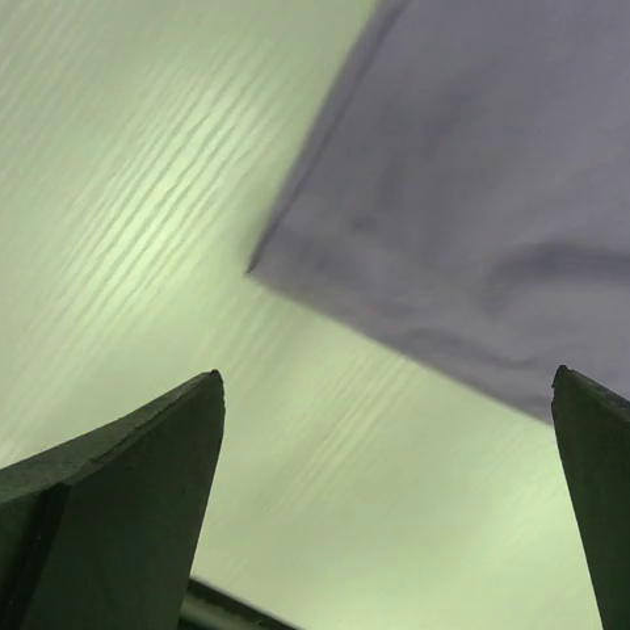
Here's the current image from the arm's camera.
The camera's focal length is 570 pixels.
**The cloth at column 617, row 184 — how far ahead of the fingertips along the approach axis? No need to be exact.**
Around 4 inches to go.

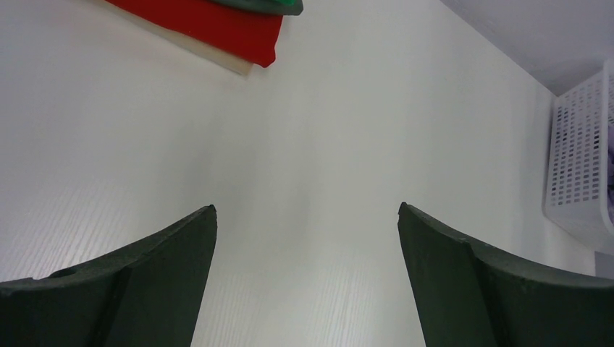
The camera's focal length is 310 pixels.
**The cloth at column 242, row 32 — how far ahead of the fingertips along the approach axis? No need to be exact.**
Around 8 inches to go.

